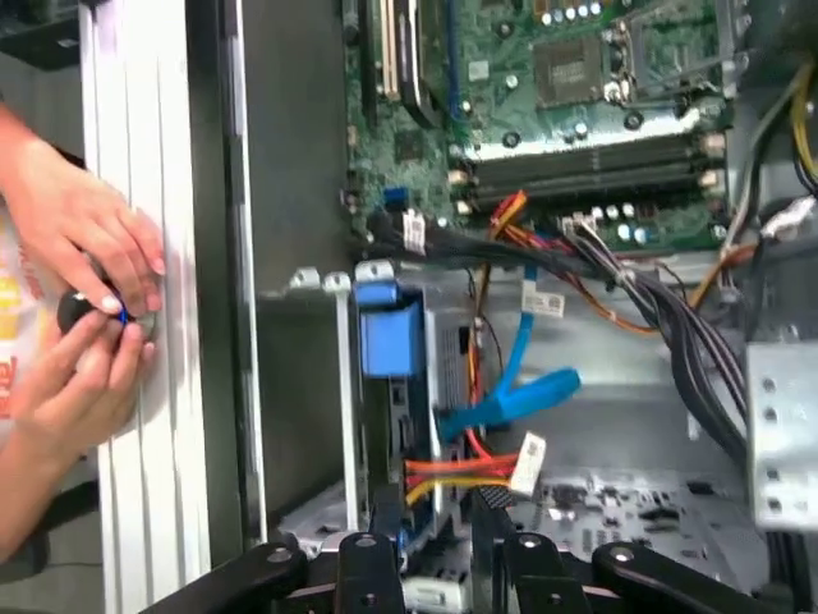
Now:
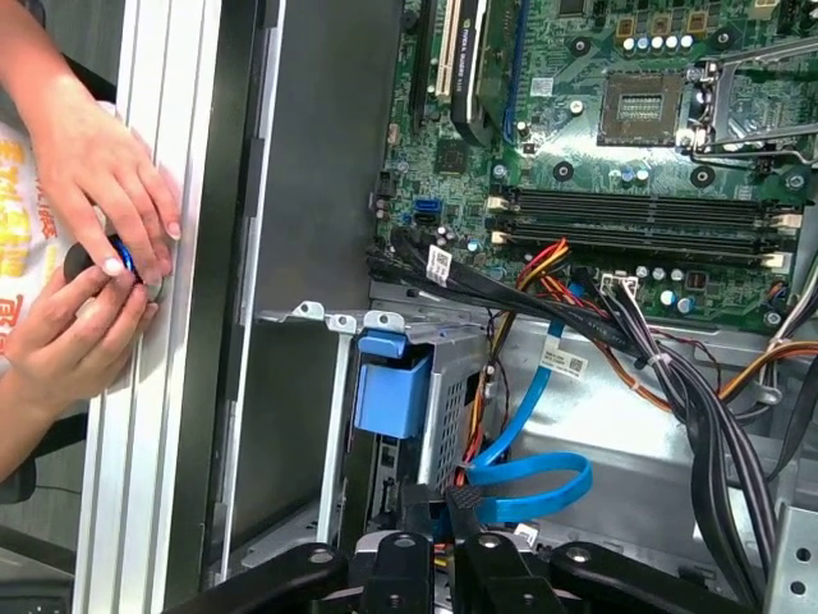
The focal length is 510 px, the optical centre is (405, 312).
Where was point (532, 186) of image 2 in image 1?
[485, 157]
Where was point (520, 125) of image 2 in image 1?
[466, 106]
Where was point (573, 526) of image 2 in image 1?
[582, 465]
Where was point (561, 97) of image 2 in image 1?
[497, 76]
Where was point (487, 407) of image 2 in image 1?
[482, 362]
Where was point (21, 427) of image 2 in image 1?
[32, 489]
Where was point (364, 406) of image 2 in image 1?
[370, 353]
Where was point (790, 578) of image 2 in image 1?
[762, 408]
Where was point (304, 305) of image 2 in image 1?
[300, 273]
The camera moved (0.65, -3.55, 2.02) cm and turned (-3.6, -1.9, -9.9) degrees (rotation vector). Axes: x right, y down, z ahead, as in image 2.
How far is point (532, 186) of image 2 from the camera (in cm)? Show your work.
Same point in image 1: (485, 157)
Lens distortion: small
With the camera's turn undone = (485, 157) rotated by (3.6, 1.9, 9.9) degrees = (533, 138)
Disparity in y = 138 - 186 = -48 px
Pixels from centre = 138 - 312 = -174 px
Depth = (focal length × move down - pixels from centre × move ahead) / disparity = (510 × (-3.55) - (-174) × 2.02) / (-48) = (-1810.5 - (-351.48)) / (-48) = -1459.02 / (-48) = 30.4 cm
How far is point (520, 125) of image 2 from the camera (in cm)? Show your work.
Same point in image 1: (466, 106)
Lens distortion: small
With the camera's turn undone = (466, 106) rotated by (3.6, 1.9, 9.9) degrees = (524, 82)
Disparity in y = 82 - 125 = -43 px
Pixels from centre = 82 - 312 = -230 px
Depth = (focal length × move down - pixels from centre × move ahead) / disparity = (510 × (-3.55) - (-230) × 2.02) / (-43) = (-1810.5 - (-464.6)) / (-43) = -1345.9 / (-43) = 31.3 cm
